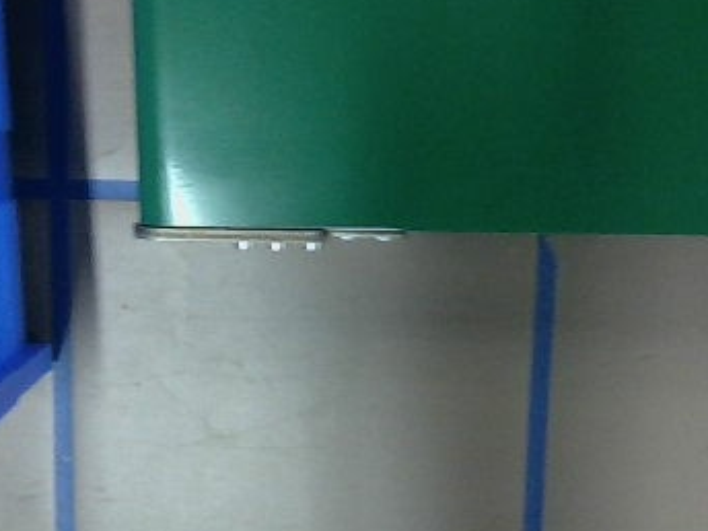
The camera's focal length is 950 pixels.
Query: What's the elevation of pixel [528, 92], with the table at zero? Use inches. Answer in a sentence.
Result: Measured up from the table, pixel [528, 92] is at 2.6 inches.
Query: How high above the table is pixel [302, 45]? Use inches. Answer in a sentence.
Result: Relative to the table, the height of pixel [302, 45] is 2.7 inches.
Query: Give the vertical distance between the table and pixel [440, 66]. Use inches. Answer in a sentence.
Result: Pixel [440, 66] is 2.6 inches above the table.
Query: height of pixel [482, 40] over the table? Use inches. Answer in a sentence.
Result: Measured up from the table, pixel [482, 40] is at 2.6 inches.
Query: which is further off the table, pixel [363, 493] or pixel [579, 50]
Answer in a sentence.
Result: Of pixel [363, 493] and pixel [579, 50], pixel [579, 50] is higher.
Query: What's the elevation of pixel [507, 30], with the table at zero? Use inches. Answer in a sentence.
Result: Measured up from the table, pixel [507, 30] is at 2.6 inches.
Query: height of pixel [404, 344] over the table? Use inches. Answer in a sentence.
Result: Measured up from the table, pixel [404, 344] is at 0.0 inches.
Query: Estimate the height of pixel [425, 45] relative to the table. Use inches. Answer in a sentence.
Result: Relative to the table, the height of pixel [425, 45] is 2.6 inches.
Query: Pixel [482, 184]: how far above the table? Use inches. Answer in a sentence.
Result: Relative to the table, the height of pixel [482, 184] is 2.7 inches.
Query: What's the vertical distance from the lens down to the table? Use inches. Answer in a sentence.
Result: The lens's height over the table is 18.2 inches.
